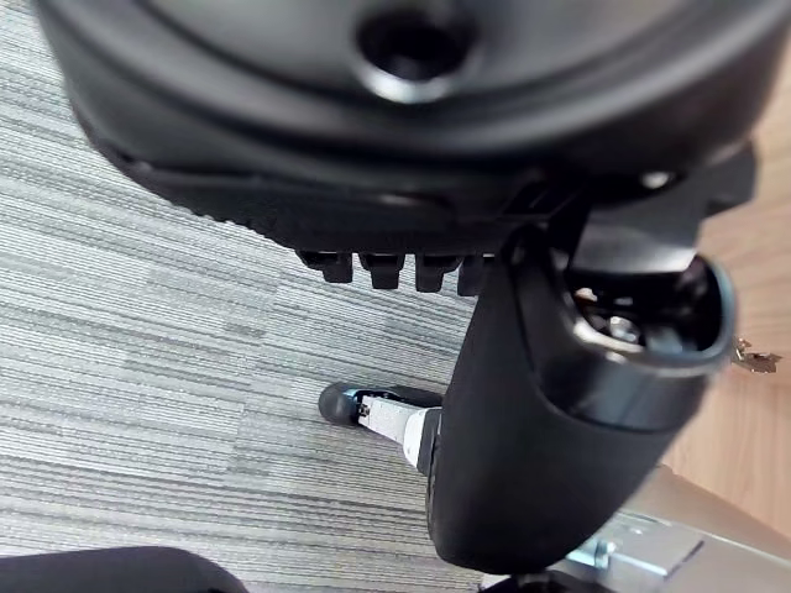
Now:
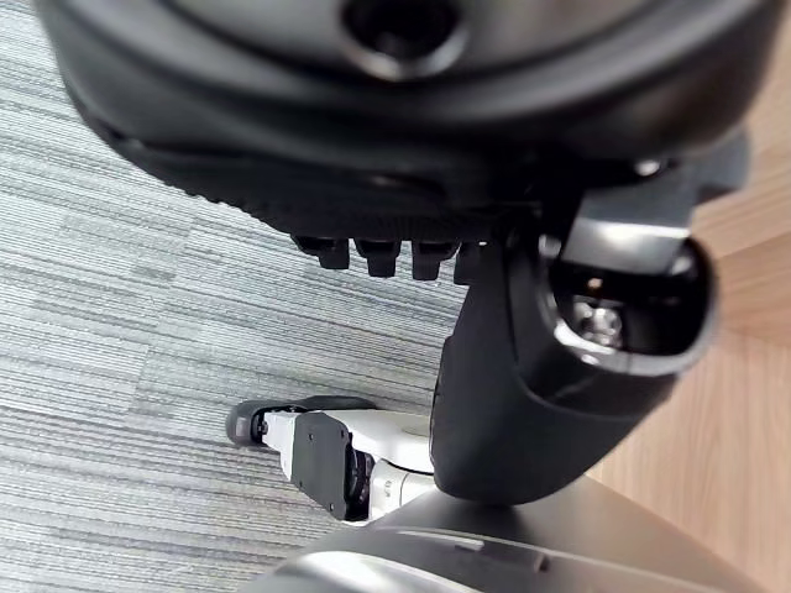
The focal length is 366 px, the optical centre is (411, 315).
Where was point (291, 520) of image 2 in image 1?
[379, 568]
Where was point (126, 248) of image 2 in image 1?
[216, 305]
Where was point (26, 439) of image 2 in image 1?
[127, 502]
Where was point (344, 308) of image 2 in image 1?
[422, 361]
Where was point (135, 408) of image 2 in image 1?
[233, 467]
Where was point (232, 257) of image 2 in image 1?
[319, 312]
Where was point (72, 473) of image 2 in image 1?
[175, 534]
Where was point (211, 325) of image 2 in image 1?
[302, 382]
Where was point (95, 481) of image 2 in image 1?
[197, 539]
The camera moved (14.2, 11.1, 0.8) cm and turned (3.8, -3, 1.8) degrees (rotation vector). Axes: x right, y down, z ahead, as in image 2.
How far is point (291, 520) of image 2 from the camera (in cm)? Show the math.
Match in image 1: (379, 568)
Lens distortion: small
With the camera's turn undone = (379, 568) rotated by (-3.8, 3, -1.8) degrees = (406, 606)
Disparity in x = 406 − 291 = 115 px
Pixels from centre = 406 − 411 = -5 px
Depth = (focal length × move right − pixels from centre × move ahead) ÷ disparity = (366 × 14.2 − (-5) × 0.8) ÷ 115 = (5197.2 − (-4)) ÷ 115 = 5201.2 ÷ 115 = 45.2 cm
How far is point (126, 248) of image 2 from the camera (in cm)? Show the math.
Match in image 1: (216, 305)
Lens distortion: small
With the camera's turn undone = (216, 305) rotated by (-3.8, 3, -1.8) degrees = (240, 335)
Disparity in x = 240 − 126 = 114 px
Pixels from centre = 240 − 411 = -171 px
Depth = (focal length × move right − pixels from centre × move ahead) ÷ disparity = (366 × 14.2 − (-171) × 0.8) ÷ 114 = (5197.2 − (-136.8)) ÷ 114 = 5334 ÷ 114 = 46.8 cm
